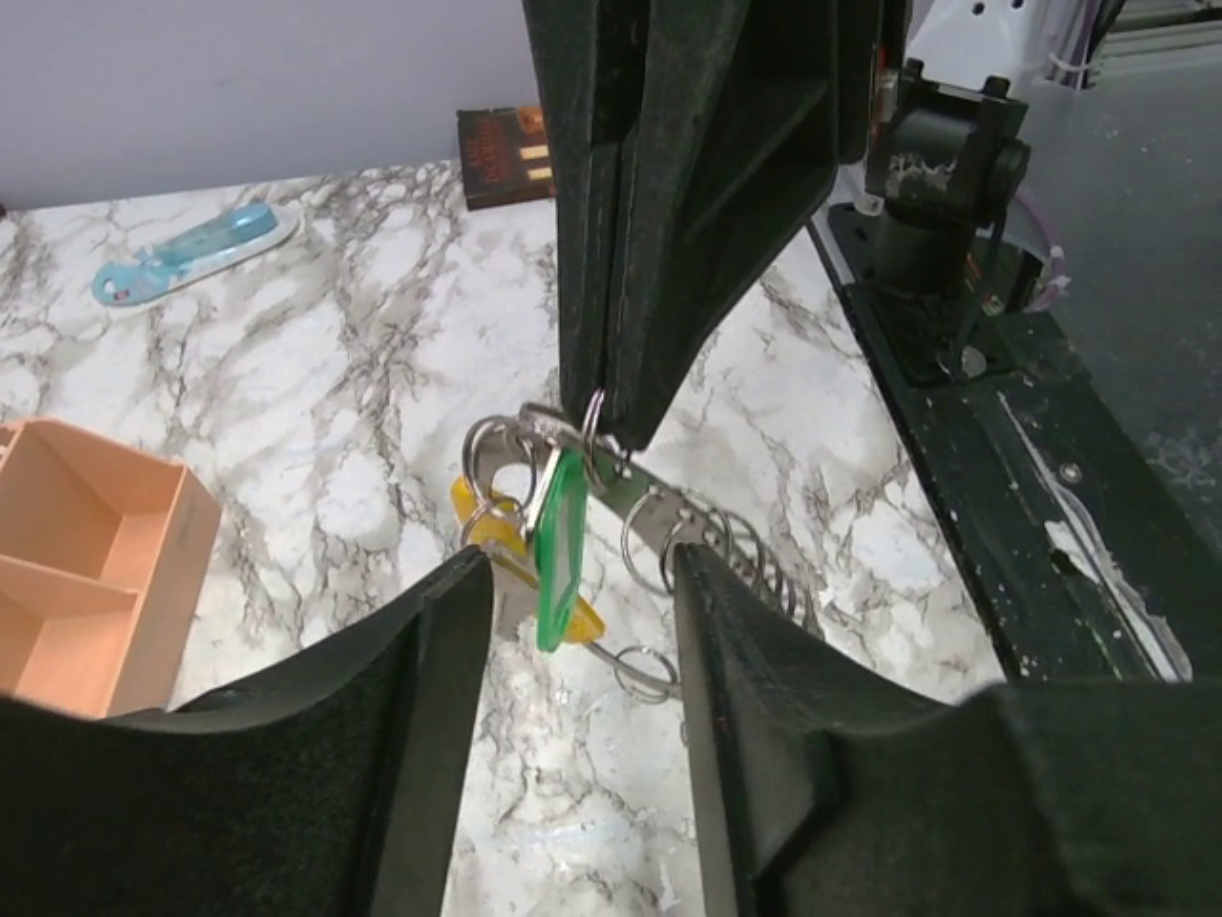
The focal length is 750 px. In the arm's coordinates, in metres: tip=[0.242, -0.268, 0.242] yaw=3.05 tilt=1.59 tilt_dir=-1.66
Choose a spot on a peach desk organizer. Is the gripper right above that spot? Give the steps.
Peach desk organizer: pixel (107, 526)
Going straight down, the gripper lands at: (650, 854)
Error right in the image ≈ -0.312 m
Error up in the image ≈ 0.177 m
Image right, in the arm's axes = (cos(yaw), sin(yaw)) = (cos(3.05), sin(3.05)) = (-0.996, 0.091)
Image up, in the arm's axes = (-sin(yaw), cos(yaw)) = (-0.091, -0.996)
Move = error right × image right + error up × image up = -0.312 × (-0.996, 0.091) + 0.177 × (-0.091, -0.996) = (0.295, -0.205) m
Target = tip + move = (0.242, -0.268) + (0.295, -0.205) = (0.537, -0.473) m
Distance to move = √(0.295² + (-0.205)²) = 0.359 m
Lined up (within 0.02 m)? 0.359 ≥ 0.02, so no
